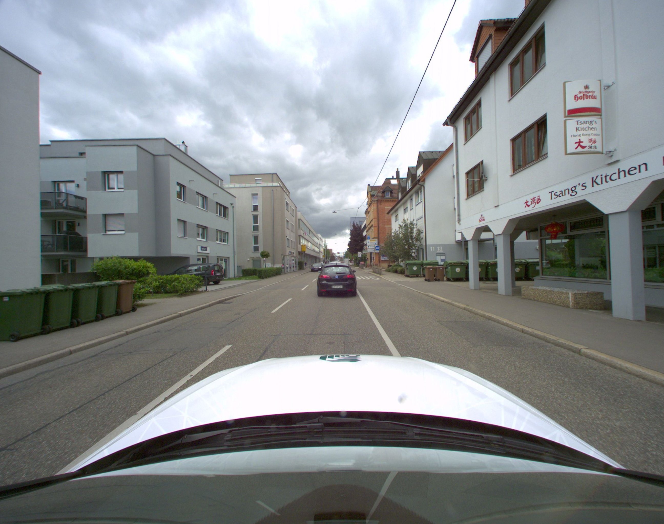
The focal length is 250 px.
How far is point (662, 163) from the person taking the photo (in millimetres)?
4791

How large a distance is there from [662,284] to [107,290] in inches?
621

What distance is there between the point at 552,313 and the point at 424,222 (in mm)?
17041

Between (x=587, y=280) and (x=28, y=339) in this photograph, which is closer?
(x=28, y=339)

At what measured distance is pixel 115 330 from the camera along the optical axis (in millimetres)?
6001

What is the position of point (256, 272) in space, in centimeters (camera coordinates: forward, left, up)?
(2877, 933, -140)

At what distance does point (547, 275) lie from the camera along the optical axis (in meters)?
10.9

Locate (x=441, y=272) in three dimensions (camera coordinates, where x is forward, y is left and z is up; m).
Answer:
(17.46, -7.33, -0.82)

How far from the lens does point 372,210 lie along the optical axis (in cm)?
4305

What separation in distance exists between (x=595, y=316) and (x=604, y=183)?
3127 millimetres

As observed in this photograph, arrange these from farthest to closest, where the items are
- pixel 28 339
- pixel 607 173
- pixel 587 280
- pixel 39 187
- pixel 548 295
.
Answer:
1. pixel 39 187
2. pixel 587 280
3. pixel 548 295
4. pixel 607 173
5. pixel 28 339

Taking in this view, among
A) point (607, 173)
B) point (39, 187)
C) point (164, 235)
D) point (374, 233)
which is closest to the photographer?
point (607, 173)

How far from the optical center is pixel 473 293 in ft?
34.3

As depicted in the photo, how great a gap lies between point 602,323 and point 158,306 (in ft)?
41.7

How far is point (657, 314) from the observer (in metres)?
6.02

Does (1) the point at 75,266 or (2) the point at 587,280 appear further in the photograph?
(1) the point at 75,266

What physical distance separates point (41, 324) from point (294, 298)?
6980 millimetres

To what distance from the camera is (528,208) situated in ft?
27.3

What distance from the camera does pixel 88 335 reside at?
551 cm

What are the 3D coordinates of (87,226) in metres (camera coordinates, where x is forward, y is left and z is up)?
(16.19, 16.22, 2.23)

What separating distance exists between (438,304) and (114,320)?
9.85m

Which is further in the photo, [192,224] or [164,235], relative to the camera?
[192,224]

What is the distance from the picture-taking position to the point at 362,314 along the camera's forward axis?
7074 millimetres
